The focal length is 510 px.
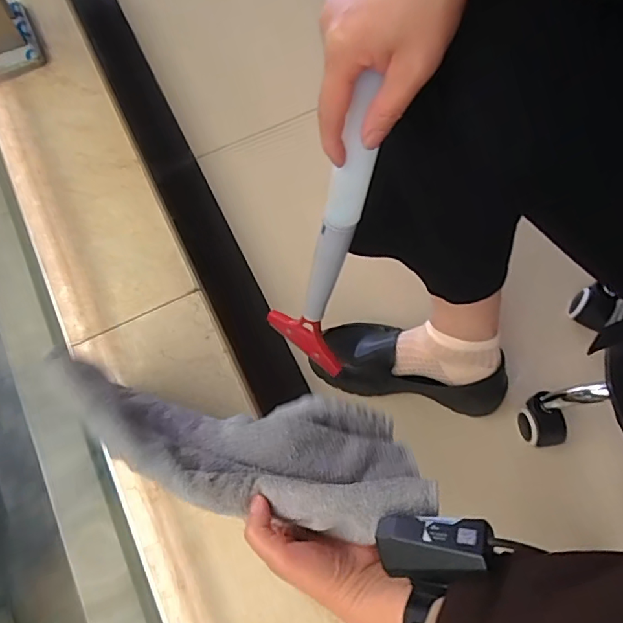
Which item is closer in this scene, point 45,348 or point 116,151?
point 45,348

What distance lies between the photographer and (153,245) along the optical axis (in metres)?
0.612

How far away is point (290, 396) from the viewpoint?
2.412ft

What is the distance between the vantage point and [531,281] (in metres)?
0.709

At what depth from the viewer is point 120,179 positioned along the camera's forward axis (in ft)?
2.102

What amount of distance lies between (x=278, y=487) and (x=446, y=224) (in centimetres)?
26.3

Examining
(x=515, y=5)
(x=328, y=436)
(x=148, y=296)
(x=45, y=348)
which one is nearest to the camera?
(x=515, y=5)

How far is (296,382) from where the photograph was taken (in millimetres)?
747

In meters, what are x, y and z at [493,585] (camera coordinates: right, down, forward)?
(0.105, 0.158, 0.292)

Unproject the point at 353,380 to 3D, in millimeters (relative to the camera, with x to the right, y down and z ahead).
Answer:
(54, 87, 638)

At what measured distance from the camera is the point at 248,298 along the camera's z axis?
79.5 cm

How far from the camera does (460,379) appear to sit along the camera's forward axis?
1.947 feet

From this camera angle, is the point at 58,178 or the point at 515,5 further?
the point at 58,178

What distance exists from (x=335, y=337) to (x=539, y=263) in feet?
1.024

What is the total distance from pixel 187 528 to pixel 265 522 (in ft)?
0.573

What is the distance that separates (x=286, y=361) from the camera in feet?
2.513

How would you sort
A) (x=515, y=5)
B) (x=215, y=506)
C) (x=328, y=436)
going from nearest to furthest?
(x=515, y=5) < (x=215, y=506) < (x=328, y=436)

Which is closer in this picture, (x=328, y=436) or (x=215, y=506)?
(x=215, y=506)

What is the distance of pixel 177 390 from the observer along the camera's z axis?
21.46 inches

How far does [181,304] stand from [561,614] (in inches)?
17.84

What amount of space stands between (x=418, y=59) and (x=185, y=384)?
0.398m

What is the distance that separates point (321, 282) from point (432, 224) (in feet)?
0.363

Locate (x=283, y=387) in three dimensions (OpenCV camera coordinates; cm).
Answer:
(-4.0, 11.2, 74.1)
